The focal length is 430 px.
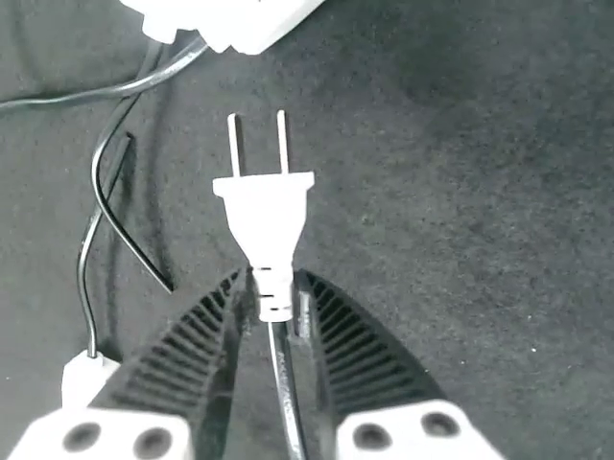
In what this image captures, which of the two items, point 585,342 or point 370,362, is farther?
point 585,342

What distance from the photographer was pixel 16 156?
0.716 feet

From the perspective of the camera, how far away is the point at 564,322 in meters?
0.165

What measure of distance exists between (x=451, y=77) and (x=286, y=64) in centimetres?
5.7

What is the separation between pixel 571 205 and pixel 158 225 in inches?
6.69

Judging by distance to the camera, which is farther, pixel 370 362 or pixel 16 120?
pixel 16 120

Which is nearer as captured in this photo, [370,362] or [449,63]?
[370,362]

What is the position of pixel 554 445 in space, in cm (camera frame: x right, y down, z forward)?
(11.1, 9.7, 19.0)

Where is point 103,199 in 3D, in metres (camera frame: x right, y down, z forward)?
(-0.090, -0.011, 0.199)

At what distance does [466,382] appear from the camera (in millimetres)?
191

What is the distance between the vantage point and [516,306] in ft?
0.551

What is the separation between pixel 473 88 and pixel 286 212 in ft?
0.250

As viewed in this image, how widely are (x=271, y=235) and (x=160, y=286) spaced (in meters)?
0.129

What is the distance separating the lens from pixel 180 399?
0.084m

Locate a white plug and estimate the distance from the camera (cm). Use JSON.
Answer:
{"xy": [264, 205], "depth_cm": 11.4}

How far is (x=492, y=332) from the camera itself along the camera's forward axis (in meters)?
0.176

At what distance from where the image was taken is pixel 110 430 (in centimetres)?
7.5

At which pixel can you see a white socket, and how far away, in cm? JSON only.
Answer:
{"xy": [225, 19], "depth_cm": 14.5}

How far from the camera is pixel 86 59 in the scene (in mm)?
182
